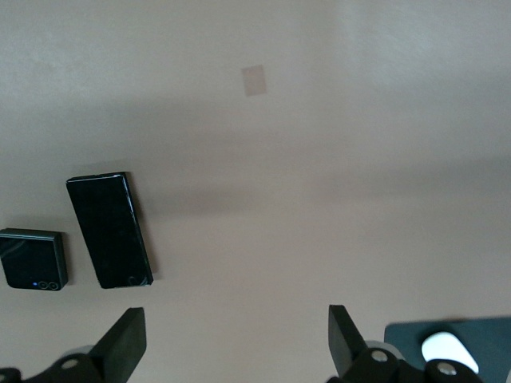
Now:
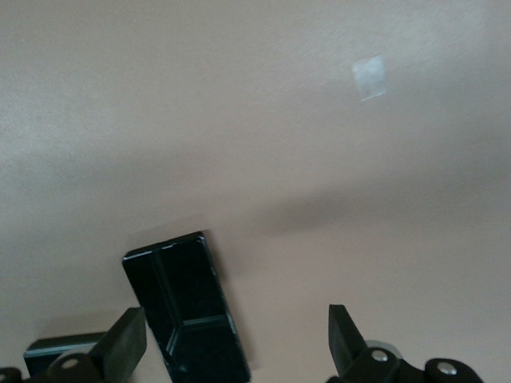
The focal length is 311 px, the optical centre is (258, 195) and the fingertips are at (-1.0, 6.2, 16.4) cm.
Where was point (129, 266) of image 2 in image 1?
[70, 187]
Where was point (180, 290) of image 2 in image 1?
[105, 211]
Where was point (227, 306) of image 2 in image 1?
[137, 228]
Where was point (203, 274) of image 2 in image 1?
[121, 202]
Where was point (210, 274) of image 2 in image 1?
[127, 203]
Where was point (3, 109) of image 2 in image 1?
out of view
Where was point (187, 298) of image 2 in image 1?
[108, 217]
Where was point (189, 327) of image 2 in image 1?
[109, 238]
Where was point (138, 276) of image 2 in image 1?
[76, 195]
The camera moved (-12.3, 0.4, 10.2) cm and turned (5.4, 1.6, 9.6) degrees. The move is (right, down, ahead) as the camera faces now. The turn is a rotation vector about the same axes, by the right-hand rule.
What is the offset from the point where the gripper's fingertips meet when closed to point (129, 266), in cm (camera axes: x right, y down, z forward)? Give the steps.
Match in image 1: (70, 187)
Lens distortion: small
Corrected for the turn = (70, 187) rotated by (-5.4, -1.6, -9.6) degrees = (60, 249)
Disparity in x = 60 − 129 = -69 px
Pixels from centre = 60 − 258 = -198 px
Depth = (focal length × move right − pixels from centre × move ahead) ÷ disparity = (311 × (-12.3) − (-198) × 10.2) ÷ (-69) = (-3825.3 − (-2019.6)) ÷ (-69) = -1805.7 ÷ (-69) = 26.2 cm
Right of the camera = (x − centre x) × depth ÷ focal length = (129 − 258) × 26.2 ÷ 311 = -10.9 cm
Down from the camera = (y − centre y) × depth ÷ focal length = (266 − 195) × 26.2 ÷ 311 = 6.0 cm
From the fingertips = (right, down, depth) − fingertips = (-10.9, 6.0, 26.2) − (-1.0, 6.2, 16.4) = (-9.9, -0.2, 9.8) cm
Is that point where the fingertips would close? no
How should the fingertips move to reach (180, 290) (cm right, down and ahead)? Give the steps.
Match in image 1: (105, 211)
Lens distortion: small
Corrected for the turn = (105, 211) rotated by (-5.4, -1.6, -9.6) degrees = (99, 268)
Disparity in x = 99 − 180 = -81 px
Pixels from centre = 99 − 258 = -159 px
Depth = (focal length × move right − pixels from centre × move ahead) ÷ disparity = (311 × (-12.3) − (-159) × 10.2) ÷ (-81) = (-3825.3 − (-1621.8)) ÷ (-81) = -2203.5 ÷ (-81) = 27.2 cm
Right of the camera ≈ -6.8 cm
Down from the camera ≈ 8.5 cm
From the fingertips = (right, down, depth) − fingertips = (-6.8, 8.5, 27.2) − (-1.0, 6.2, 16.4) = (-5.8, 2.3, 10.8) cm
Is that point where the fingertips would close? no
